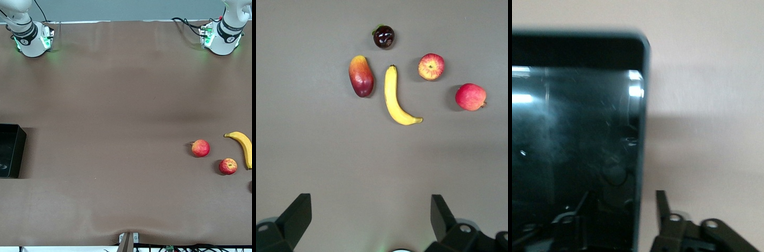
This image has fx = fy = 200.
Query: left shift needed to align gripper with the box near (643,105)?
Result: No
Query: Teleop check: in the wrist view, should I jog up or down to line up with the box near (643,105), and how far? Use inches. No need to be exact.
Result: 3 inches up.
